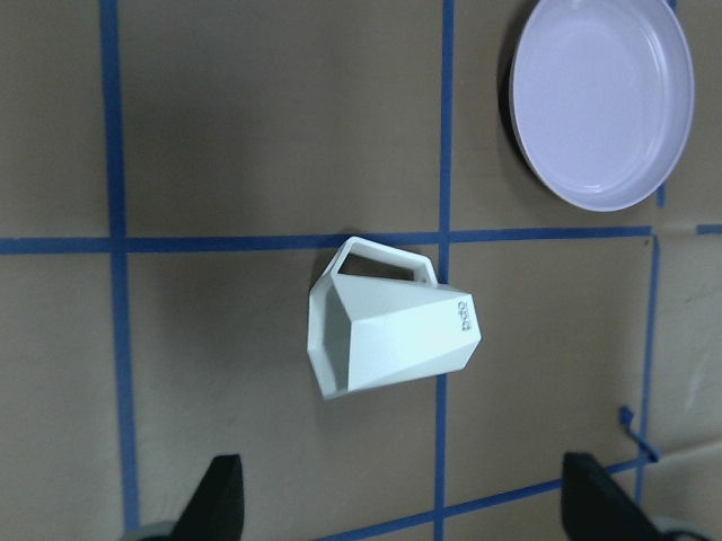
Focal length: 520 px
* **lens-to-point at 564,63 distance:** 43.6 centimeters
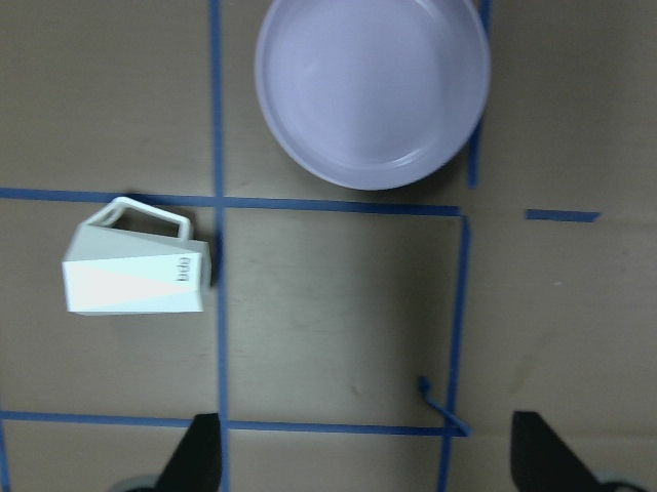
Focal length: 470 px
* **lens-to-point at 254,241 distance:** 46.4 centimeters
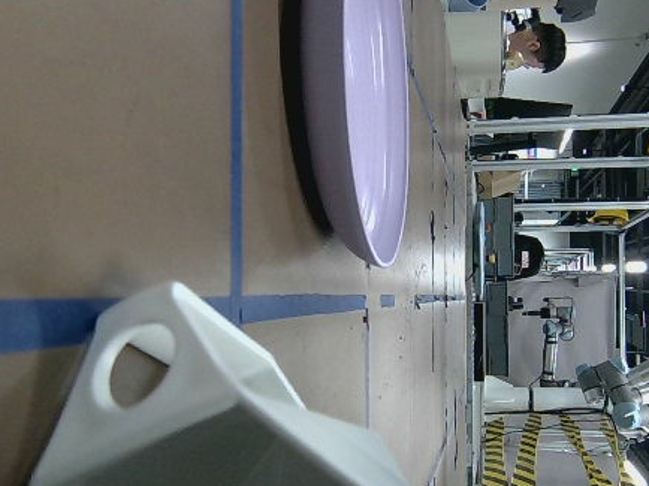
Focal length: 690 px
* **lens-to-point at 257,419 distance:** 13.9 centimeters
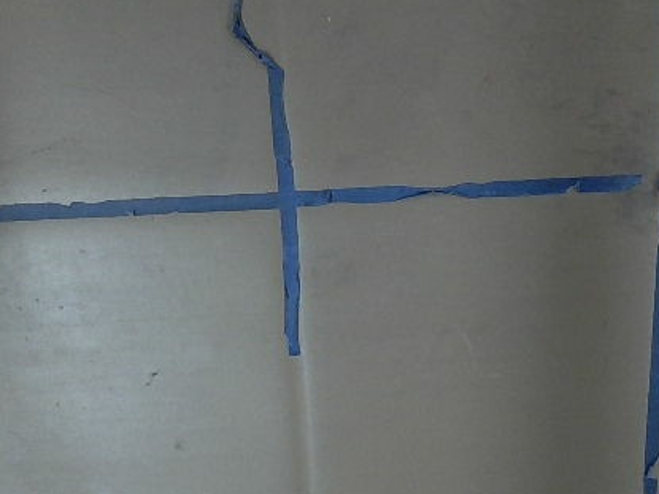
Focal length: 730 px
* **lens-to-point at 458,391 distance:** 48.0 centimeters
